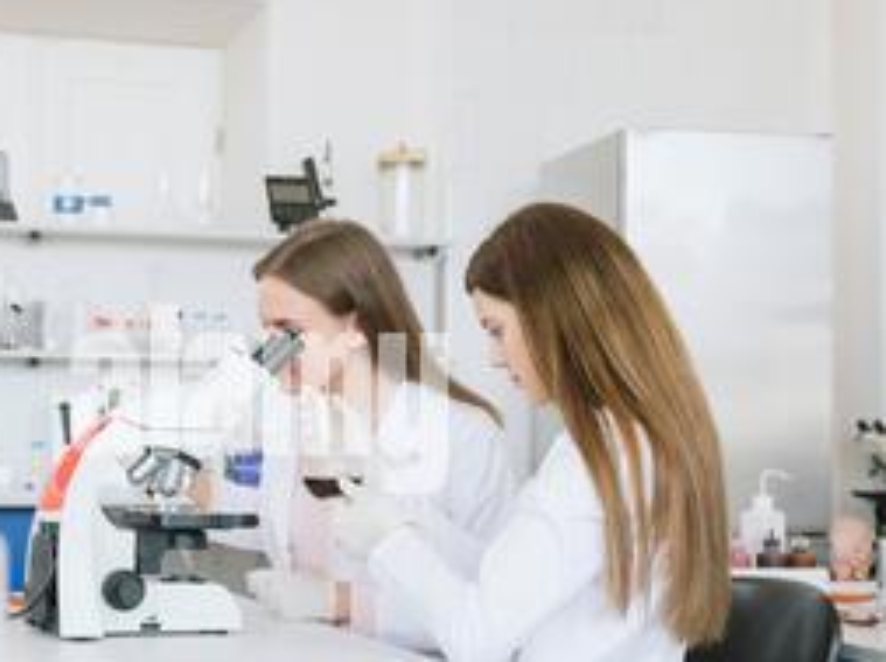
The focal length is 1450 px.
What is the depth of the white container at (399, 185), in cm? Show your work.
Edges: (403, 142), (398, 240)
Physical size ≈ 28.6 cm
Size in pixels = √((403 - 398)² + (240 - 142)²) = 98 px
Distance from the camera = focal length · physical size / size in pixels = 1450 · 28.6 / 98 = 423.2 cm
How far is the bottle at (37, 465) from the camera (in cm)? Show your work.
Edges: (41, 439), (37, 490)
Physical size ≈ 14.7 cm
Size in pixels = √((41 - 37)² + (490 - 439)²) = 51 px
Distance from the camera = focal length · physical size / size in pixels = 1450 · 14.7 / 51 = 417.9 cm
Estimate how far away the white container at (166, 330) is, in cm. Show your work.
Edges: (167, 303), (166, 357)
Physical size ≈ 16.0 cm
Size in pixels = √((167 - 166)² + (357 - 303)²) = 54 px
Distance from the camera = focal length · physical size / size in pixels = 1450 · 16.0 / 54 = 429.6 cm
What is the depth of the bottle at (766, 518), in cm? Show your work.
Edges: (763, 470), (763, 555)
Physical size ≈ 16.0 cm
Size in pixels = 555 - 470 = 85 px
Distance from the camera = focal length · physical size / size in pixels = 1450 · 16.0 / 85 = 272.9 cm
